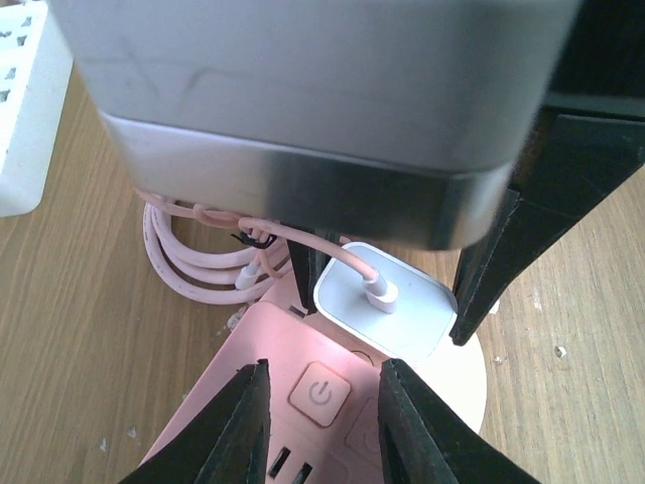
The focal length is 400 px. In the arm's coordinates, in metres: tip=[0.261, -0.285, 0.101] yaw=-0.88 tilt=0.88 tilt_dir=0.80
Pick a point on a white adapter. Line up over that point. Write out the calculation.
White adapter: at (34, 52)
Spot straight below the gripper: (325, 389)
Gap right in the image ≈ -0.199 m
Gap up in the image ≈ 0.218 m
Image right, in the arm's axes = (cos(yaw), sin(yaw)) = (cos(-0.88), sin(-0.88)) = (0.637, -0.771)
Image up, in the arm's axes = (-sin(yaw), cos(yaw)) = (0.771, 0.637)
Move = gap right · image right + gap up · image up = -0.199 · (0.637, -0.771) + 0.218 · (0.771, 0.637) = (0.041, 0.292) m
Goal = tip + move = (0.261, -0.285) + (0.041, 0.292) = (0.302, 0.007) m
Distance to move = √(0.041² + 0.292²) = 0.295 m
Lined up to begin with (within 0.02 m)? 0.295 ≥ 0.02, so no
